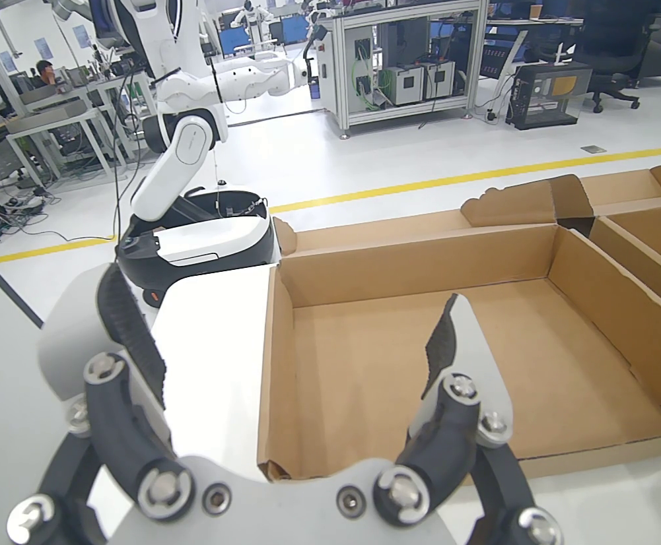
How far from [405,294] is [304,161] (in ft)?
7.887

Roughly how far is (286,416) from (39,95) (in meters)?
4.390

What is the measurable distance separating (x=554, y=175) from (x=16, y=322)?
8.643ft

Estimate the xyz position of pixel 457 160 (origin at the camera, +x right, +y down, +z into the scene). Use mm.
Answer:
(894, -795, 2370)

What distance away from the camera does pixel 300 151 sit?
276.9 cm

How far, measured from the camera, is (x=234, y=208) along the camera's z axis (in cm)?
157.9

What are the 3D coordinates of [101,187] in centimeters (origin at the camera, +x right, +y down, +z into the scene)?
(-214.6, -81.7, 266.3)

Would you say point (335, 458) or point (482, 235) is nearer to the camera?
point (335, 458)

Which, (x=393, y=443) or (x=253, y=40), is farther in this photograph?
(x=253, y=40)

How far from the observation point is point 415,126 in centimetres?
293.5

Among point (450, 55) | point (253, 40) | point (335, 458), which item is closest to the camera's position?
point (335, 458)

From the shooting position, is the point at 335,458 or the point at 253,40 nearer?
the point at 335,458

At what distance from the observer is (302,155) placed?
8.859 ft

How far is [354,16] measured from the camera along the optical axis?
8.022 feet

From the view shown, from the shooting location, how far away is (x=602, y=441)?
0.250 m

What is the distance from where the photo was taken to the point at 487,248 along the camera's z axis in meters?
0.379

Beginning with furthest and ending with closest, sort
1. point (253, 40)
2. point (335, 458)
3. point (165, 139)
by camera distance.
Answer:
point (253, 40) → point (165, 139) → point (335, 458)

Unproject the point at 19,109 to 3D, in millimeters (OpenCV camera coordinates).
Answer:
(-3234, -1733, 2732)

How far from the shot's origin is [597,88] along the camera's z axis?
305.7 centimetres

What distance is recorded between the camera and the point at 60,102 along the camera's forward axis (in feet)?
9.018

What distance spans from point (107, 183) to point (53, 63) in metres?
2.585

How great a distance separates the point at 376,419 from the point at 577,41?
3924 millimetres

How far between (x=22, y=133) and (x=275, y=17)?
3666 mm
